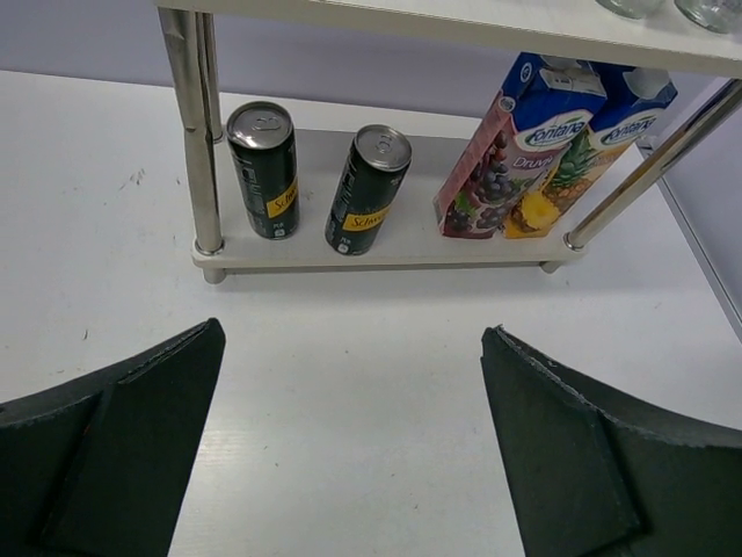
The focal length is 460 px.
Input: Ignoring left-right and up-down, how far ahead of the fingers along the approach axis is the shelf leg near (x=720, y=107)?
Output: The shelf leg near (x=720, y=107): 30.1 centimetres.
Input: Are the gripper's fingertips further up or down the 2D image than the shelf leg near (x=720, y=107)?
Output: The gripper's fingertips are further down in the 2D image.
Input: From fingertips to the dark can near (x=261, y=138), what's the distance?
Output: Looks like 27.6 centimetres.
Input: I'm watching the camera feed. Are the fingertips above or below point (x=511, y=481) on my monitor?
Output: The fingertips appear above point (x=511, y=481) in the 2D image.
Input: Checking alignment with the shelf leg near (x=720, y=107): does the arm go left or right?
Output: Right.
